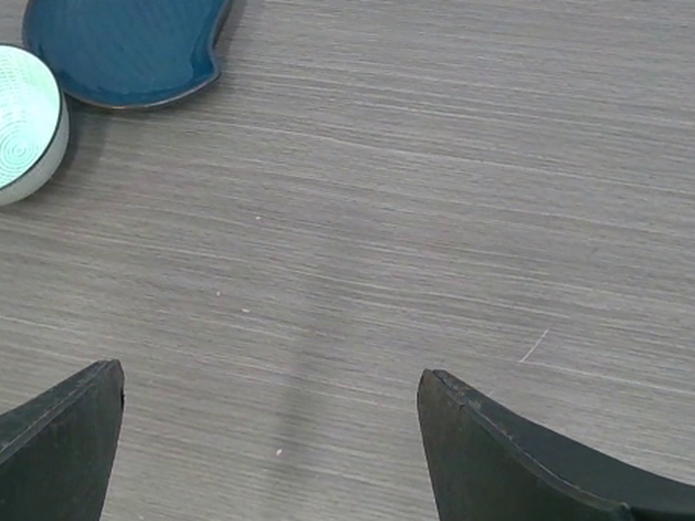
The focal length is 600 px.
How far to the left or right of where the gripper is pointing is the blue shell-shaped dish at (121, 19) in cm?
Left: 11.4 cm.
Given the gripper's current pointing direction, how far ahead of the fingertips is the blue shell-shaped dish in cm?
~36.0 cm.
